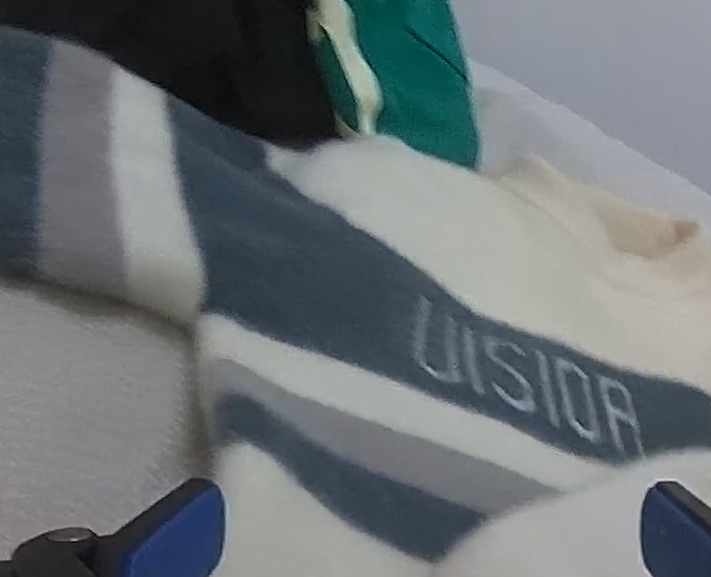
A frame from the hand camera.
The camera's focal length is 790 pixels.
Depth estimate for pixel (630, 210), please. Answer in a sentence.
The distance between the camera and pixel (630, 210) comes out to 59.9 centimetres.
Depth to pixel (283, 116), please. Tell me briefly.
Along the camera's viewing axis, pixel (283, 116) is 52.5 centimetres out.
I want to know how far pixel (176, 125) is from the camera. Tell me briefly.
The camera sees pixel (176, 125) at a depth of 38.9 centimetres.
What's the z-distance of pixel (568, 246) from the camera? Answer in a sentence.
The estimated depth of pixel (568, 246) from the camera is 53.5 centimetres.
